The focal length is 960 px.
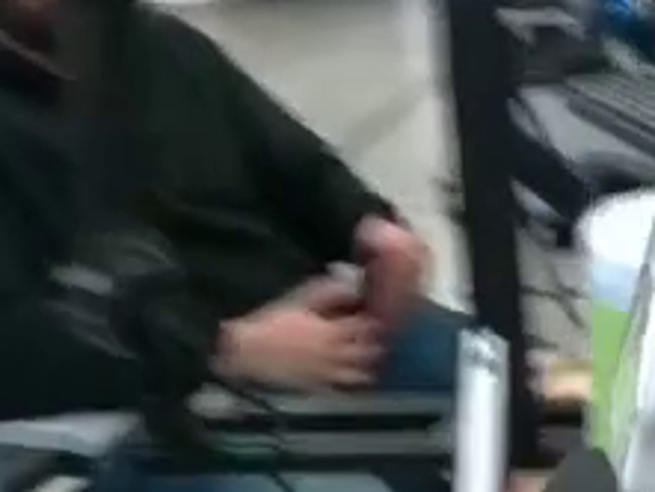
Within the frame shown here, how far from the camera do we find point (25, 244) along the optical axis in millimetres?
1027

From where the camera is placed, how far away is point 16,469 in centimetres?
120.0

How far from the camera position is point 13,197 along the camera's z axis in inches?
41.49

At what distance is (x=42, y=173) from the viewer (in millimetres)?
1054

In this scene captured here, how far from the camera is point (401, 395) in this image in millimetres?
731

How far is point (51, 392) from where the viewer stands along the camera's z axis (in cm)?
98.4

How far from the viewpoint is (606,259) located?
0.441 m

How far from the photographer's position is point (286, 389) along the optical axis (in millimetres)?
768
